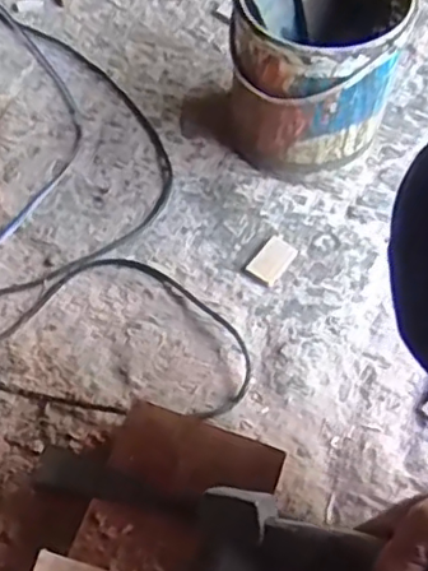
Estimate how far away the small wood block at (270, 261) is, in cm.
82.1
